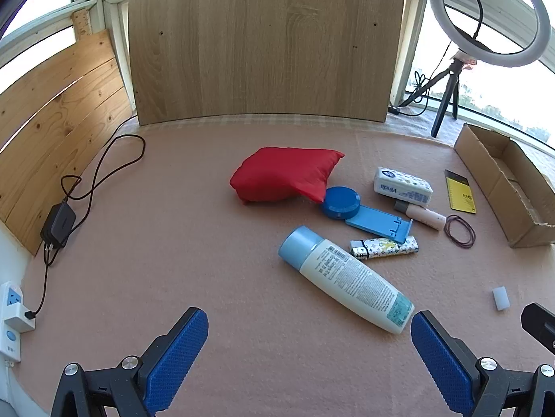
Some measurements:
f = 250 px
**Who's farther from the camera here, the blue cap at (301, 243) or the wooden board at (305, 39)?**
The wooden board.

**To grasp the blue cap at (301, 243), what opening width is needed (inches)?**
Approx. 1.2 in.

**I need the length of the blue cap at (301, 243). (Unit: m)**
Approx. 0.043 m.

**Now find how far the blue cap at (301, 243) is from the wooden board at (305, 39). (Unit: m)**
Approx. 0.401 m.

